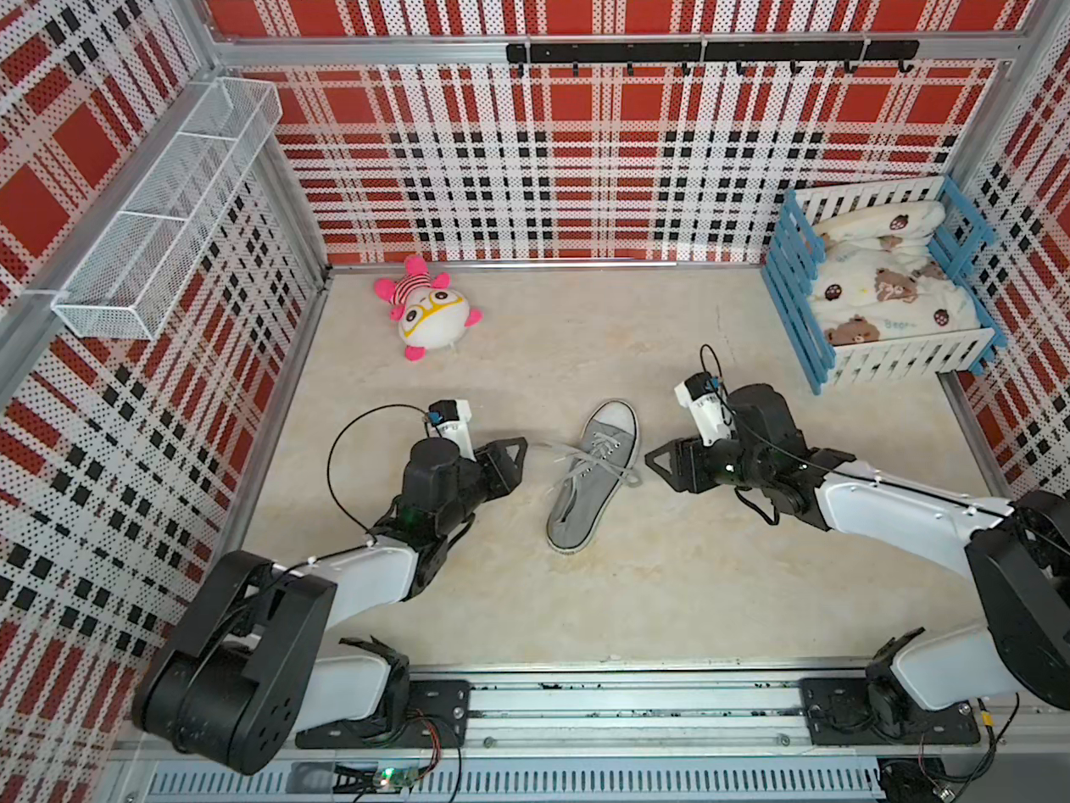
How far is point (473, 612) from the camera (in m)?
0.829
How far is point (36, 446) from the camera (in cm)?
63.6
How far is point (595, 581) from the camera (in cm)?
85.9
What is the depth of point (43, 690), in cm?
64.4
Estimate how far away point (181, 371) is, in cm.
86.5
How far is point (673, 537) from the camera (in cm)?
89.8
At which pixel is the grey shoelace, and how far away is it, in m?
(601, 448), 0.929 m
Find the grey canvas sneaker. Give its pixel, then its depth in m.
(610, 439), 0.944 m
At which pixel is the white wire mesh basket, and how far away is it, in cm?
(115, 292), 68.9 cm
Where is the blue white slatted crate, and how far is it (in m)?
(855, 365), 1.021 m
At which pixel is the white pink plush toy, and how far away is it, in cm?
(428, 312), 106.0 cm
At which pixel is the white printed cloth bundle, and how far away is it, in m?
(877, 276), 1.064 m
